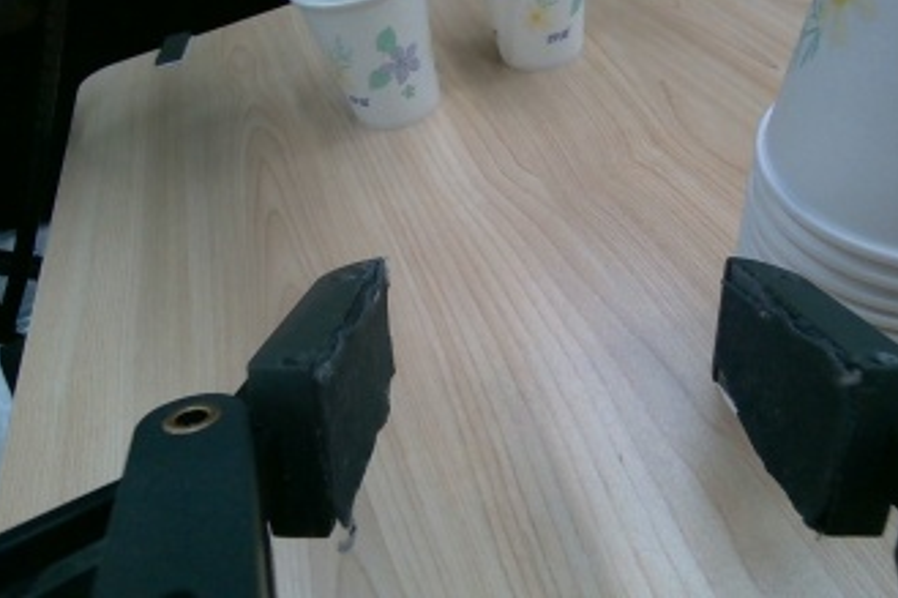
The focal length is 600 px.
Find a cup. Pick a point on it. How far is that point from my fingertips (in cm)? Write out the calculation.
Where the fingertips would meet: at (553, 304), depth ≈ 11.2 cm
Cup: at (388, 31), depth ≈ 30.1 cm
Ahead = object depth - fingertip depth = 30.1 - 11.2 = 18.9 cm
Right of the fingertips ≈ -6.9 cm
Down from the fingertips ≈ -12.8 cm
Distance = sqrt(ahead^2 + right^2 + down^2) = sqrt(18.9^2 + (-6.9)^2 + (-12.8)^2) = 23.8 cm
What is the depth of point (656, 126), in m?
0.310
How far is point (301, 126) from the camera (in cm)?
36.3
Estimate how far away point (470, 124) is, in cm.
33.8
